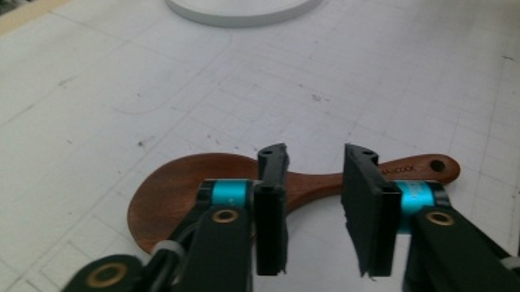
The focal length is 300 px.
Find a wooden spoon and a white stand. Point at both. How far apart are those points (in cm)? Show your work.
Wooden spoon: pixel (163, 199), depth ≈ 18.6 cm
White stand: pixel (225, 8), depth ≈ 32.5 cm
Gap in the image plane ≈ 19.0 cm
Depth gap = 32.5 − 18.6 = 13.9 cm
Distance = √(gap in the image plane² + depth gap²) = √(19.0² + 13.9²) = 23.5 cm
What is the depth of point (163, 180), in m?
0.193
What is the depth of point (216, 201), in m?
0.079
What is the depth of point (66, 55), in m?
0.296
